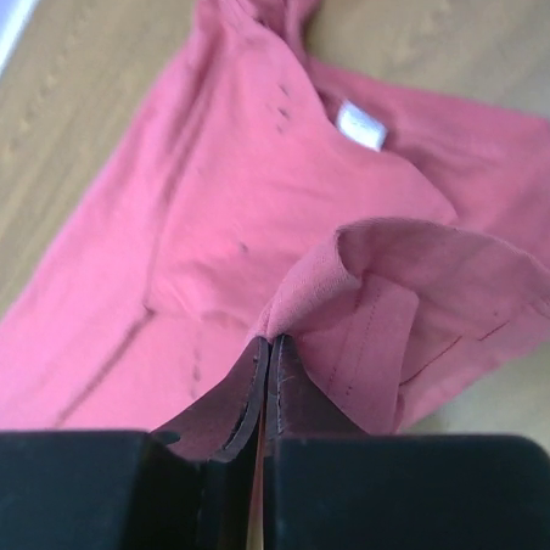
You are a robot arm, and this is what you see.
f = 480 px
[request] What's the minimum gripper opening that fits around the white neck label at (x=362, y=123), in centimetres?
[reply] 1.6 cm or so.
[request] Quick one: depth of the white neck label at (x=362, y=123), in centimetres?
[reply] Estimated at 25.6 cm.
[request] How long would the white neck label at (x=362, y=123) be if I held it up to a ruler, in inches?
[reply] Around 1.2 in, longest side.
